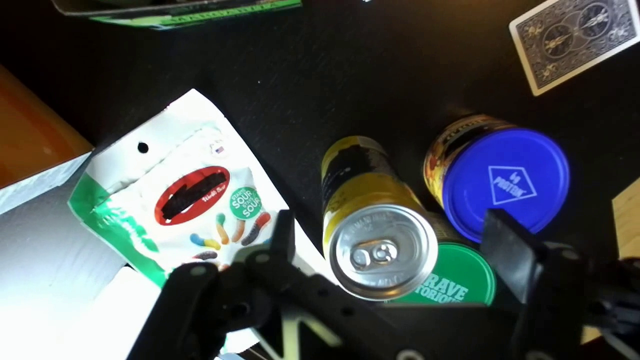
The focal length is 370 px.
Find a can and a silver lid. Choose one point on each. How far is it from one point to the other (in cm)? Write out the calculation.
Can: at (496, 166), depth ≈ 24.9 cm
Silver lid: at (383, 250), depth ≈ 18.9 cm
Difference in the image plane ≈ 9.8 cm
Depth difference = 24.9 - 18.9 = 6.0 cm
Straight-line distance = sqrt(difference in the image plane^2 + depth difference^2) = sqrt(9.8^2 + 6.0^2) = 11.5 cm
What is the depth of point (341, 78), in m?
0.290
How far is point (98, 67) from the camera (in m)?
0.286
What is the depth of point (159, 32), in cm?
27.7
